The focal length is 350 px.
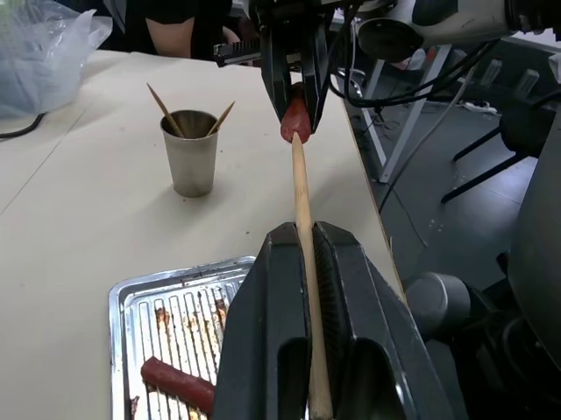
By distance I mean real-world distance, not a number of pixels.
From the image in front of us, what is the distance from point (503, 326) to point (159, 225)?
15.91 inches

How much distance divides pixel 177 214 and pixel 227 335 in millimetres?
330

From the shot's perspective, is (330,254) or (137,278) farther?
(137,278)

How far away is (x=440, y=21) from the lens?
1.032ft

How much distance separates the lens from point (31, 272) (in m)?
0.30

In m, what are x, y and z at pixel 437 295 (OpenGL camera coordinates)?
(0.222, -0.115, -0.487)

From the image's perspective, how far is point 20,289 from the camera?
0.29 meters

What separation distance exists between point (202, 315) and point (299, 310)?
0.24 m

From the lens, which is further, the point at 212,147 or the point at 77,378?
the point at 212,147

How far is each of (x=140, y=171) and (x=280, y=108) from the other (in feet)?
0.96

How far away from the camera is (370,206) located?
0.41m

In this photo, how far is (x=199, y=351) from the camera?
26.1cm

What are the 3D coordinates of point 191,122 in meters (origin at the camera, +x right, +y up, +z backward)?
(-0.099, 0.103, -0.388)

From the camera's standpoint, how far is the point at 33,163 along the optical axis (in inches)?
16.45

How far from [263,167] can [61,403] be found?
317mm

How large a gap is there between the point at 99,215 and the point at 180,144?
4.54 inches

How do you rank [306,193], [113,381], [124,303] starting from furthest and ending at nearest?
1. [124,303]
2. [113,381]
3. [306,193]

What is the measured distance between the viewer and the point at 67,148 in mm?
448

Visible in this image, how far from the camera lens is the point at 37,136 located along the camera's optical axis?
458mm

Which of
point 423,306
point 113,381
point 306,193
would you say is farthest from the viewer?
point 423,306

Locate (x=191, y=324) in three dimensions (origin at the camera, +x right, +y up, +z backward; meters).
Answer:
(-0.070, -0.088, -0.275)

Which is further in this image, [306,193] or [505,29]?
[505,29]

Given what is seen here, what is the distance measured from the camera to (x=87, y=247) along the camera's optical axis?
0.33 m
